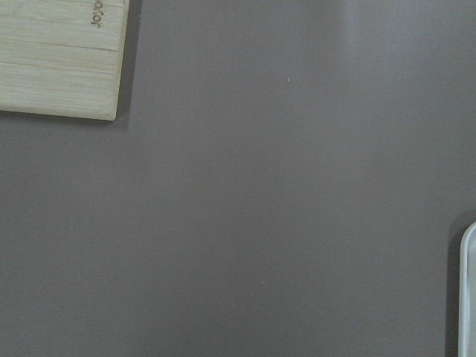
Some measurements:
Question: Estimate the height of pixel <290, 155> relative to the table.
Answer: Roughly 0.0 centimeters

